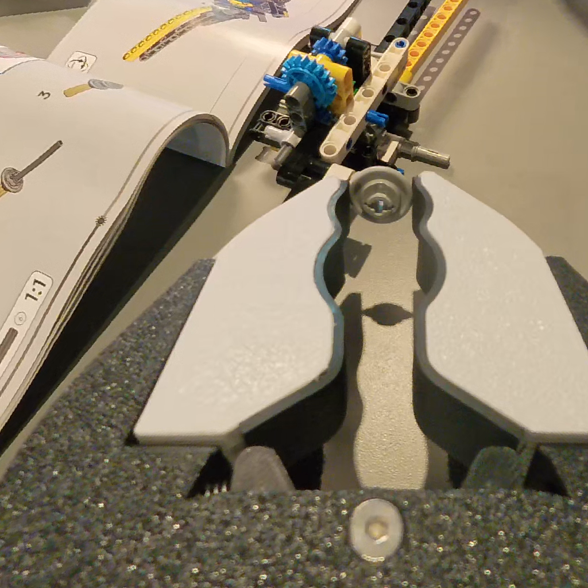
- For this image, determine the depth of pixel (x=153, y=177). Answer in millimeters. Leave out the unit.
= 227
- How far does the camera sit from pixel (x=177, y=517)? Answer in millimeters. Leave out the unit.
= 59
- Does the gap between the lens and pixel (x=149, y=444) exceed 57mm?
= yes
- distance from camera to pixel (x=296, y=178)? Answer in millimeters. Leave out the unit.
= 162
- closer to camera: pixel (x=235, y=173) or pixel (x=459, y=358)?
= pixel (x=459, y=358)
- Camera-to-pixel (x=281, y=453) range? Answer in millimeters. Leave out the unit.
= 78
